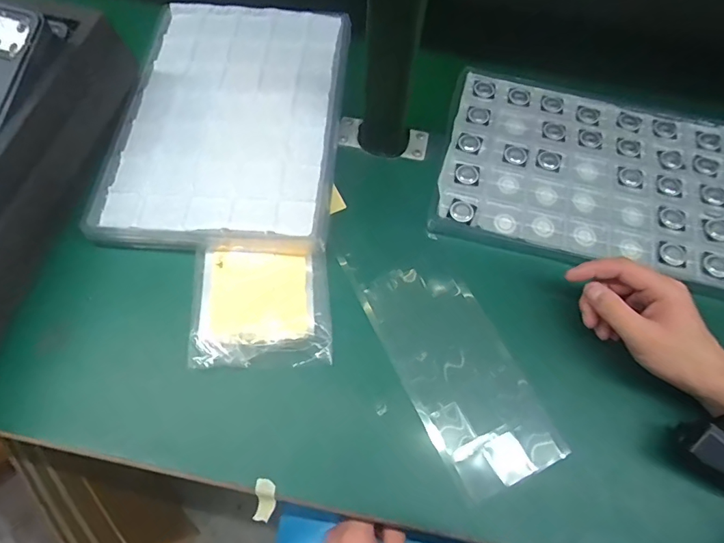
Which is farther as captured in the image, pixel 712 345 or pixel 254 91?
pixel 254 91

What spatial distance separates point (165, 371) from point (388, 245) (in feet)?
0.77

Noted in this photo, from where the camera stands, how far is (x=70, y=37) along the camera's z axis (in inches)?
16.21

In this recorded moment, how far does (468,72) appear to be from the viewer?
0.54 meters

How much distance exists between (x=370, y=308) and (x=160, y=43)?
401 millimetres

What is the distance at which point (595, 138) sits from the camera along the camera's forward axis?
1.648 ft

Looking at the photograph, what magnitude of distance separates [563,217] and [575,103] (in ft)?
0.53

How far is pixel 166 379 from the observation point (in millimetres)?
392

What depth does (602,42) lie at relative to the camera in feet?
2.93

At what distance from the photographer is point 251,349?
39.1 cm

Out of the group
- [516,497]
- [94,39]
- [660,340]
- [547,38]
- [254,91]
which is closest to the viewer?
[660,340]

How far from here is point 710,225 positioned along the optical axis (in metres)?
0.46

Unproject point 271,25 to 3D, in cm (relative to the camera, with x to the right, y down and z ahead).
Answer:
(-10.8, -29.2, 53.4)

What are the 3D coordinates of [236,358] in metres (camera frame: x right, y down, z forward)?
(-0.107, 0.075, 0.386)

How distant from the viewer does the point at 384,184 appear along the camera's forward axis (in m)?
0.48

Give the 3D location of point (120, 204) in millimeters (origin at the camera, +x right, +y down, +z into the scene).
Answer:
(-231, -64, 432)

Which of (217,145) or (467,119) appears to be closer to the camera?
(217,145)

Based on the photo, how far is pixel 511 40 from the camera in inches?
45.92

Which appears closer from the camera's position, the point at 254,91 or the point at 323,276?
the point at 323,276

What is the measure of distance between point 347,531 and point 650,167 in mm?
480

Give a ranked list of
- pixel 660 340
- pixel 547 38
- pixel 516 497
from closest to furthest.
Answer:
pixel 660 340 < pixel 516 497 < pixel 547 38

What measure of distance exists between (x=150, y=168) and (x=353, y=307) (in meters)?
0.24

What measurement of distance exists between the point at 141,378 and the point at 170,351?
0.03m
